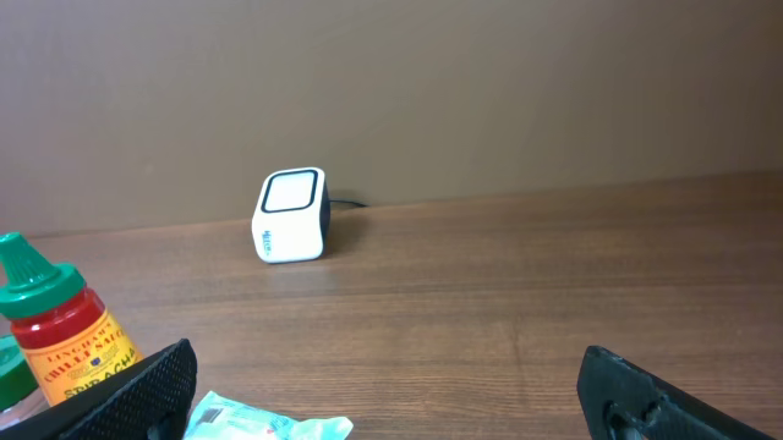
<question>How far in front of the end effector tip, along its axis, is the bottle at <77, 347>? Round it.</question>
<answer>4 inches along the approach axis.</answer>
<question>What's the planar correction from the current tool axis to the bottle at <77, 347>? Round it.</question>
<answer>Move 7 inches left and 4 inches down.</answer>
